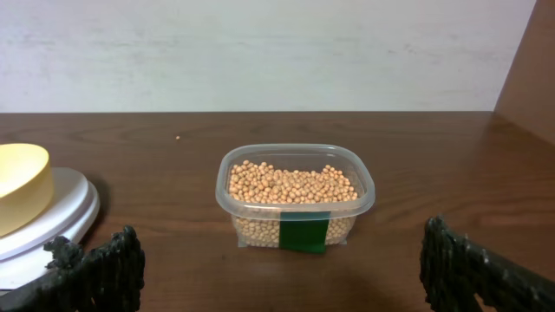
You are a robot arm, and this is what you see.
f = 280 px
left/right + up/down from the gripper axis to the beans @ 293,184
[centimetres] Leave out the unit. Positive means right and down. (1.9, 8.8)
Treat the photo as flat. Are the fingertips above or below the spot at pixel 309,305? above
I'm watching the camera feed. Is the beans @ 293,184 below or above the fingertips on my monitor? above
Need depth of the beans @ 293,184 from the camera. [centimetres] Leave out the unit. 31.2
